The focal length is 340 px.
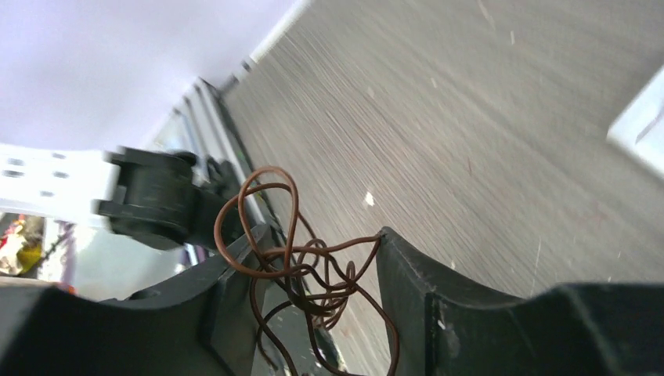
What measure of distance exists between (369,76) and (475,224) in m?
0.201

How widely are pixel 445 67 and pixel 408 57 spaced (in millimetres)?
46

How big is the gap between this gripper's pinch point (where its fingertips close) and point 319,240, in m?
0.169

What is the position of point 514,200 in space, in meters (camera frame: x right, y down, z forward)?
(0.139, 0.006, 0.251)

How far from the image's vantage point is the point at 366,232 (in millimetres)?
315

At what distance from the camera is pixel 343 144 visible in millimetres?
364

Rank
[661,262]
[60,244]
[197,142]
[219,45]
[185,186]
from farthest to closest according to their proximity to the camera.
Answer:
[60,244], [219,45], [197,142], [185,186], [661,262]

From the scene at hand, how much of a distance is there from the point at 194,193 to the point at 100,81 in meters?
0.336

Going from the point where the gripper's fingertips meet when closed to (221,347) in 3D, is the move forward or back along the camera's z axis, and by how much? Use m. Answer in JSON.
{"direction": "back", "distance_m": 0.063}

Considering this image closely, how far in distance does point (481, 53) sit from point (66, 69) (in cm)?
56.0

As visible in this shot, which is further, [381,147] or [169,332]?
[381,147]

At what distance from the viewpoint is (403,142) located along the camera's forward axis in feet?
1.055

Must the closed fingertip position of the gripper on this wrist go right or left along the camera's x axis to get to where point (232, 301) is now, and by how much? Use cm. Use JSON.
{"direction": "left", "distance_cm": 2.4}

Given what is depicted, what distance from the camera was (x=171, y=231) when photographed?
31.7 centimetres

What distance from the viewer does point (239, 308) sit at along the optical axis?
10.5cm

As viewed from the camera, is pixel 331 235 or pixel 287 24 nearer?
pixel 331 235

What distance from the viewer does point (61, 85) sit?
19.84 inches

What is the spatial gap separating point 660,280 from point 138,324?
0.265m

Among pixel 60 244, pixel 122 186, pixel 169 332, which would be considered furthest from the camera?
pixel 60 244

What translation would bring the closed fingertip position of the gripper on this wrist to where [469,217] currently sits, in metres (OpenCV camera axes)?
(0.114, 0.002, 0.116)

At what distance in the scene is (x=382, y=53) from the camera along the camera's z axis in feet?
1.220

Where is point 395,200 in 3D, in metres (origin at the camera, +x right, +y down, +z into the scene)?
(0.061, 0.008, 0.307)

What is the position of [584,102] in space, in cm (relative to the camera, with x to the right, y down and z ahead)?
(18.7, -6.6, 24.4)

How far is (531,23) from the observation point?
28.6 centimetres

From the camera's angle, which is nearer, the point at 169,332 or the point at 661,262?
the point at 169,332

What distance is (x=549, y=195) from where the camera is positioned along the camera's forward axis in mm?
239

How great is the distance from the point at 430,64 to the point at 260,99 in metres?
0.244
